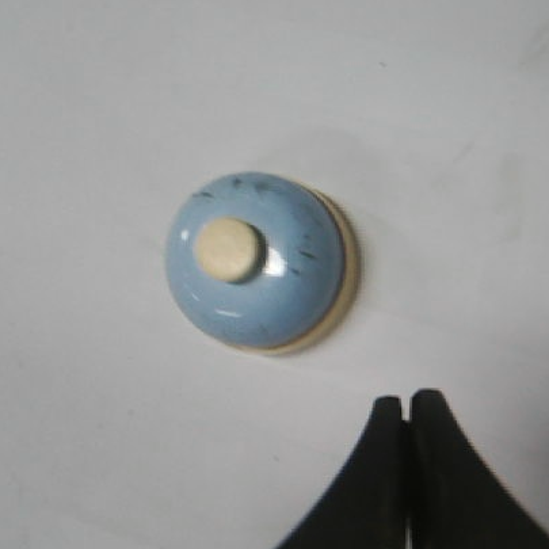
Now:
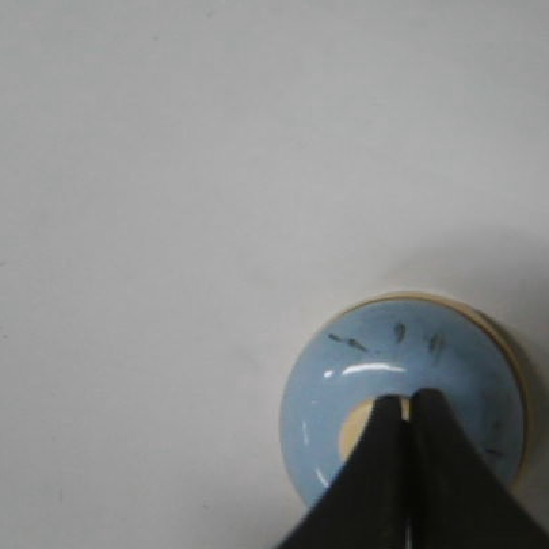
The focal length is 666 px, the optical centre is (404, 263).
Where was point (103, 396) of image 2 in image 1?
[48, 287]
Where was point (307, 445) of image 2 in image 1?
[179, 267]
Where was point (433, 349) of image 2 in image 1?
[259, 191]
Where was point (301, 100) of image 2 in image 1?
[178, 60]
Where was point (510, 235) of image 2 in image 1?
[331, 134]
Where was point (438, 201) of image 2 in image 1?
[279, 117]
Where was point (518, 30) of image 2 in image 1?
out of view
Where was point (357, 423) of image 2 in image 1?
[206, 238]
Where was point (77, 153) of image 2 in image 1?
[21, 118]
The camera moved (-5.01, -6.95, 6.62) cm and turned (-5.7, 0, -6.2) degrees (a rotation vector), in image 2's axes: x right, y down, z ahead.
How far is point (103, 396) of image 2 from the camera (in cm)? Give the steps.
In image 1: (48, 287)
Lens distortion: small
Corrected for the turn = (48, 287) rotated by (5.7, 0, 6.2) degrees = (50, 182)
Parallax in y = 182 − 396 = -214 px
Pixels from centre = 182 − 263 = -81 px
Depth = (focal length × move down − pixels from centre × move ahead) ÷ parallax = (666 × (-6.95) − (-81) × 6.62) ÷ (-214) = (-4628.7 − (-536.22)) ÷ (-214) = -4092.48 ÷ (-214) = 19.1 cm
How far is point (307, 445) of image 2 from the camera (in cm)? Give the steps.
In image 1: (179, 267)
Lens distortion: small
Corrected for the turn = (179, 267) rotated by (5.7, 0, 6.2) degrees = (182, 176)
Parallax in y = 176 − 445 = -269 px
Pixels from centre = 176 − 263 = -87 px
Depth = (focal length × move down − pixels from centre × move ahead) ÷ parallax = (666 × (-6.95) − (-87) × 6.62) ÷ (-269) = (-4628.7 − (-575.94)) ÷ (-269) = -4052.76 ÷ (-269) = 15.1 cm
